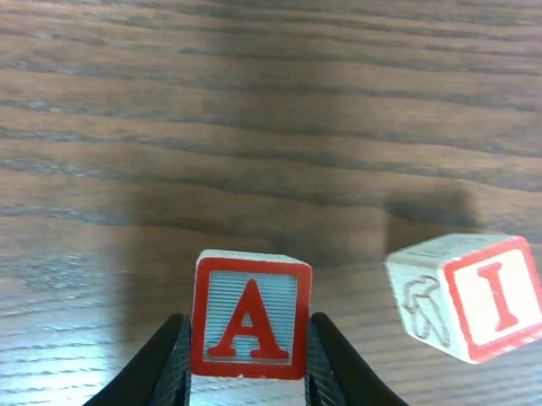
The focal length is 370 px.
[INFO] closer to viewer the point at 496,218 vs the point at 192,32: the point at 192,32
[INFO] the point at 24,71 z-depth: 0.11 metres
[INFO] the point at 190,150 depth value: 0.12 metres
[INFO] distance camera to the point at 466,285: 0.11 metres
[INFO] the point at 215,159 depth from viewpoint: 0.12 metres
[INFO] estimated depth of the point at 124,77: 0.12 metres
[INFO] true distance the point at 496,218 to the point at 215,159: 0.11 metres
[INFO] the point at 24,71 distance from the point at 124,77: 0.03 metres
